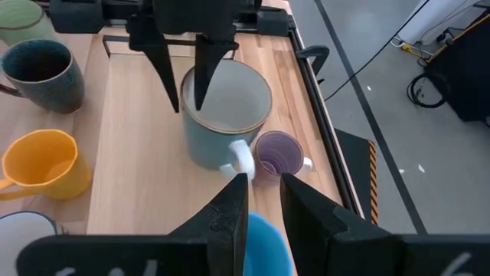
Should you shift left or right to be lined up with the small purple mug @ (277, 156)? right
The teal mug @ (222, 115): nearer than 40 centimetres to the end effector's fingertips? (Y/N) Y
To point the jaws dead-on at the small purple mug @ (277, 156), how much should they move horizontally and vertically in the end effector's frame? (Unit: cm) 5.5 centimetres to the right, 14.7 centimetres down
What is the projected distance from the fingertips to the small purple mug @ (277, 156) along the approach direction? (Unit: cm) around 34.9 centimetres
